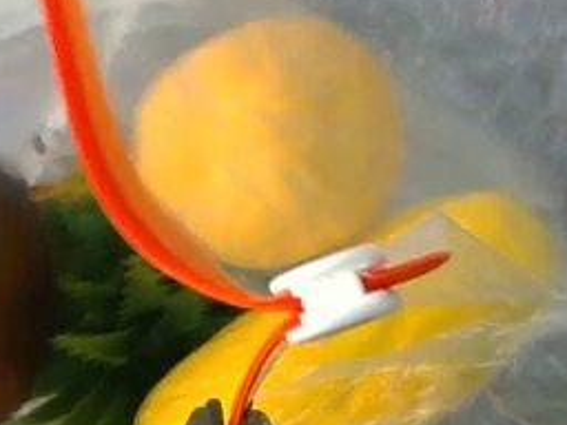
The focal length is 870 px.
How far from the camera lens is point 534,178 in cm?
38.6

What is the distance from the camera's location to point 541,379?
1.200 feet

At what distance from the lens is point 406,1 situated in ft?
1.451

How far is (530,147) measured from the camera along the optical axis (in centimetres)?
39.0

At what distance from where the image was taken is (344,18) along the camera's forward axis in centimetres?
46.2

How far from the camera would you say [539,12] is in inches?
15.77

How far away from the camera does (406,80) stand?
0.433 m

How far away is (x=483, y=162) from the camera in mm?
400

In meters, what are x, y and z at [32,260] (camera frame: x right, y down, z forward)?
(-0.060, 0.011, 0.202)

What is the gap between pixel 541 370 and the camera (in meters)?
0.367
